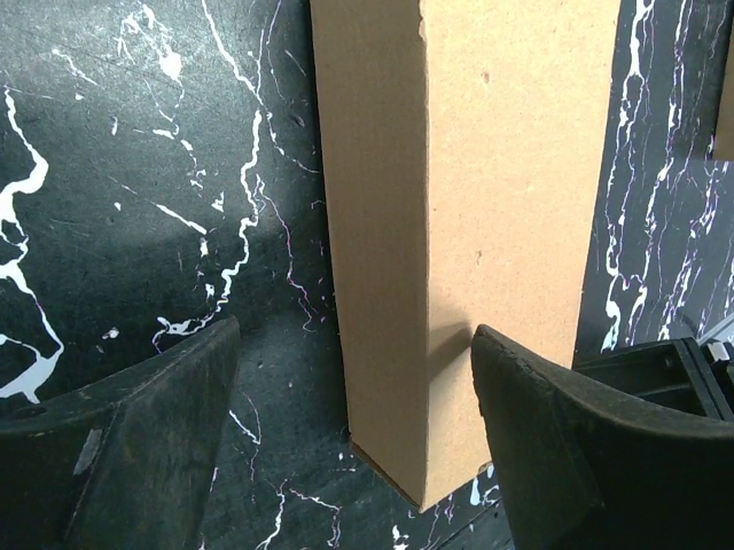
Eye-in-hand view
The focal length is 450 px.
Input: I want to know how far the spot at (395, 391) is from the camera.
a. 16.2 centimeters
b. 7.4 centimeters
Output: a. 16.2 centimeters
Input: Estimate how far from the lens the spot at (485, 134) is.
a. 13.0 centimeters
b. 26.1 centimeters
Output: a. 13.0 centimeters
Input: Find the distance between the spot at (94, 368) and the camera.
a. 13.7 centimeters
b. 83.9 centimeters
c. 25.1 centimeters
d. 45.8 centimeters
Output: a. 13.7 centimeters
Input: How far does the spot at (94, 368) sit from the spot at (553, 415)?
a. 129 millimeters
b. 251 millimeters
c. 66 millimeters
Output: a. 129 millimeters
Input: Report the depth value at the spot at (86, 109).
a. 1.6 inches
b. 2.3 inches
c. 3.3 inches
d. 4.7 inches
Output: d. 4.7 inches
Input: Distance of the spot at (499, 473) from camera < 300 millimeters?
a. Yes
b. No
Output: a. Yes
